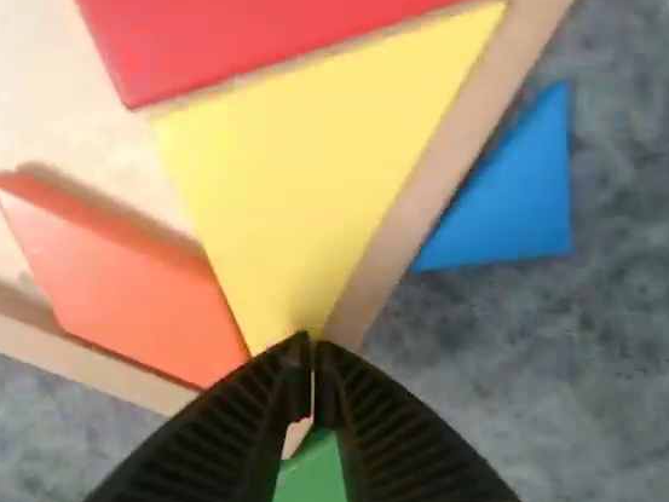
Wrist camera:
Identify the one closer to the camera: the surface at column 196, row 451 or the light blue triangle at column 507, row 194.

surface at column 196, row 451

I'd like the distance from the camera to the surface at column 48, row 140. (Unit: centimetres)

11.9

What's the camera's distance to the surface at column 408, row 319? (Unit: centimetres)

13.7

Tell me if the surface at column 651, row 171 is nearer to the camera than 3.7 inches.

nope

